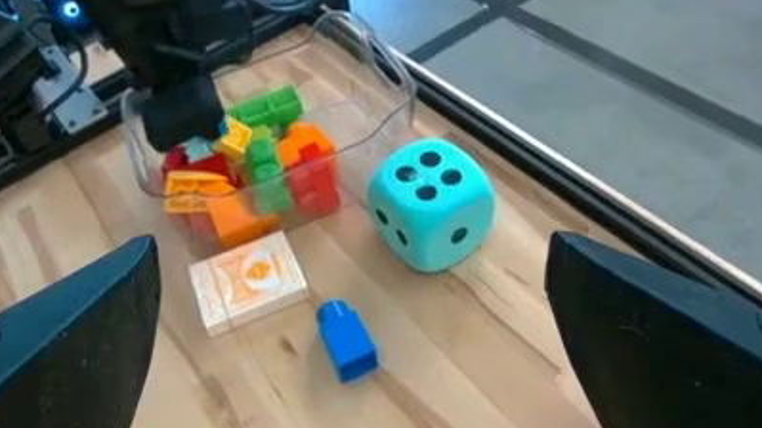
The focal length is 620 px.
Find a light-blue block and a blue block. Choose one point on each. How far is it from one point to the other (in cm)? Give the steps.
Light-blue block: pixel (430, 188), depth ~ 49.9 cm
Blue block: pixel (344, 333), depth ~ 47.6 cm
Difference in the image plane ~ 13.1 cm
Depth difference = 49.9 - 47.6 = 2.3 cm
Straight-line distance = sqrt(difference in the image plane**2 + depth difference**2) = sqrt(13.1**2 + 2.3**2) = 13.3 cm
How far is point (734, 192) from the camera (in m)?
1.558
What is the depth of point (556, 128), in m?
1.801
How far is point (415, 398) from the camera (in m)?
0.466
